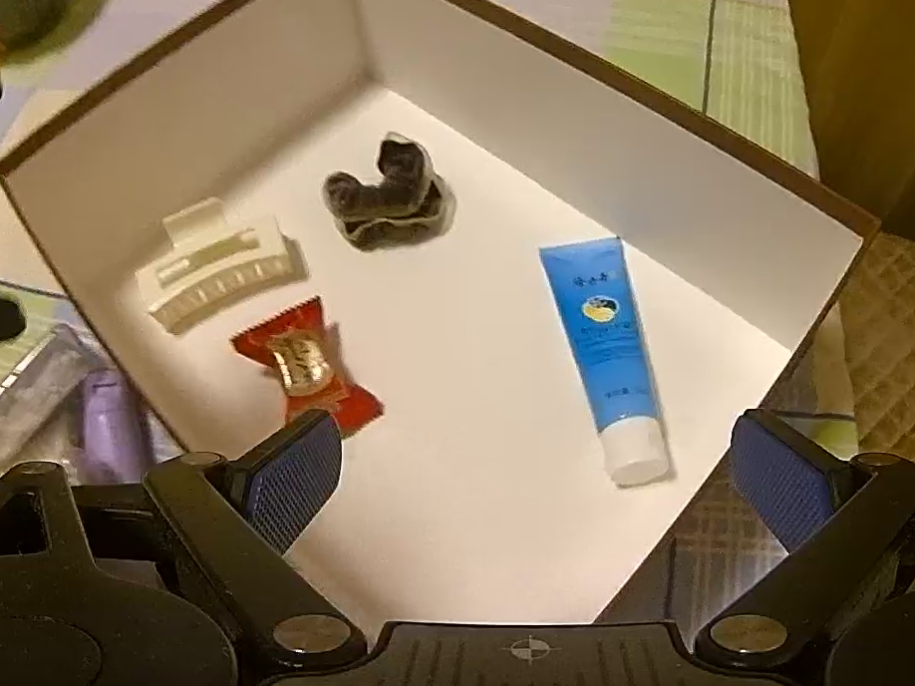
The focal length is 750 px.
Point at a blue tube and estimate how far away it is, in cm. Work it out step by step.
Position in the image: (589, 281)
Endpoints: (578, 369), (645, 354)
Size in the image = √((645 - 578)² + (369 - 354)²) = 69 px
True size ≈ 3.3 cm
Distance = focal length × true size / size in the image = 750 × 3.3 / 69 = 35.9 cm
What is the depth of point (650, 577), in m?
0.309
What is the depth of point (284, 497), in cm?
10.3
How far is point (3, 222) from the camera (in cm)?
42.1
